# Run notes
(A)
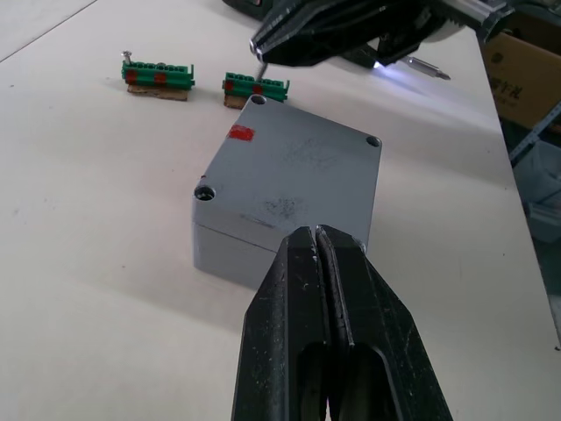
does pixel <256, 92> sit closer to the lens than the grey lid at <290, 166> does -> no
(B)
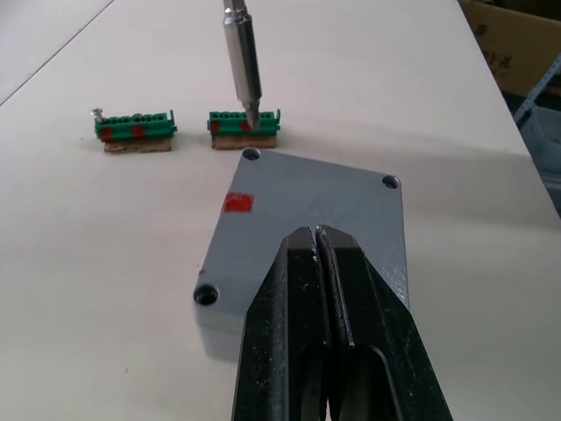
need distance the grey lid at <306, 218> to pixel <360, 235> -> Between the grey lid at <306, 218> and pixel <360, 235>, the distance is 2.1 cm.
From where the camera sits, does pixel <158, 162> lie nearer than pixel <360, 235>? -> no
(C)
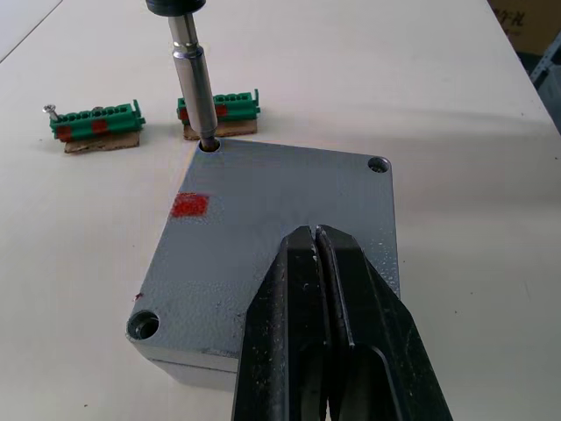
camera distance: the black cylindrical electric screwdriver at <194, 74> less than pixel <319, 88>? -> yes
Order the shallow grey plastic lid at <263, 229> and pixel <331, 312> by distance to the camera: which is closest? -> Comparing how far the shallow grey plastic lid at <263, 229> and pixel <331, 312> are from the camera, the nearer is pixel <331, 312>.
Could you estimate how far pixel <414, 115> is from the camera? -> Pixel <414, 115> is at a depth of 23.9 cm.
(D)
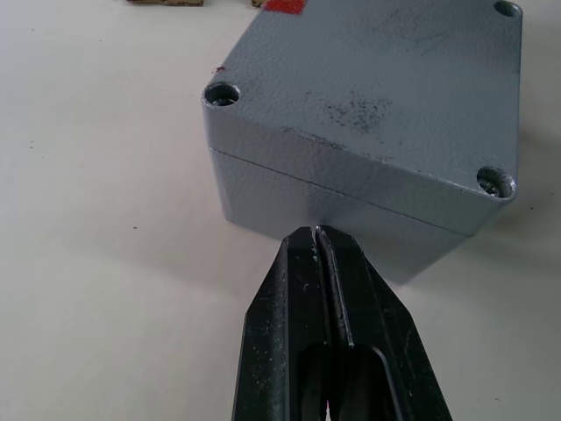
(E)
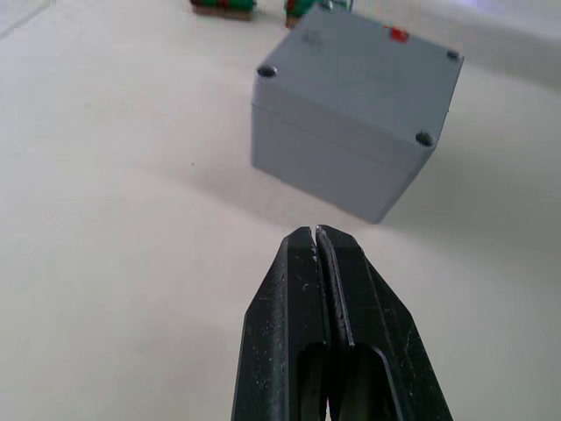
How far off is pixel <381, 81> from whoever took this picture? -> The z-distance from the camera to pixel <381, 81> is 14.8 cm.
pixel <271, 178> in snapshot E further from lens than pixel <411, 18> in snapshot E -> no
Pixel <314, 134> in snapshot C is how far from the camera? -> The camera sees pixel <314, 134> in snapshot C at a depth of 22.4 cm.
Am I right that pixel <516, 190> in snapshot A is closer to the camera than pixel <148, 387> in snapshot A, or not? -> no
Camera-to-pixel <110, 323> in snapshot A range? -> As far as I can tell, pixel <110, 323> in snapshot A is 15.7 cm from the camera.
